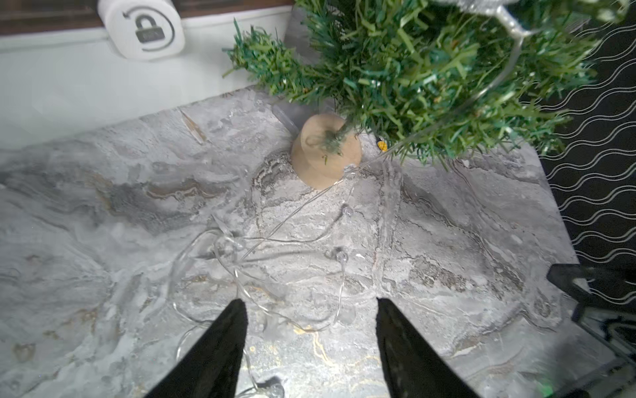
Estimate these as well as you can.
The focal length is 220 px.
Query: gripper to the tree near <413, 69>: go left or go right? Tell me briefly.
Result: Hmm, right.
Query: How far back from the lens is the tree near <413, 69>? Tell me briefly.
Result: Approximately 0.119 m.
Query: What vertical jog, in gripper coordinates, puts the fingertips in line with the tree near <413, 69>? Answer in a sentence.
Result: Move the gripper 0.087 m up.
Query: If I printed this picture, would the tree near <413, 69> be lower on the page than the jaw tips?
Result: No.
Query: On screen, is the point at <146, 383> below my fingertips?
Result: Yes.
